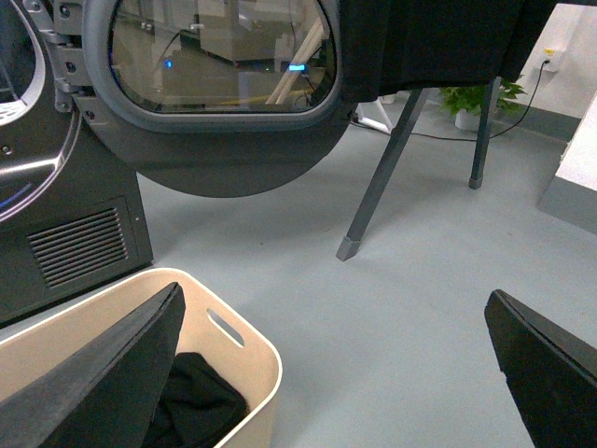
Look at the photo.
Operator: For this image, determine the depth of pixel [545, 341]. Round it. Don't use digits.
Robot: Eight centimetres.
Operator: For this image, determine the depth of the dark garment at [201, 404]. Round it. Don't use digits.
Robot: Fifty-one centimetres.
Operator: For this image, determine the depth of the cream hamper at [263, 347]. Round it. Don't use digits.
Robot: Forty-six centimetres.
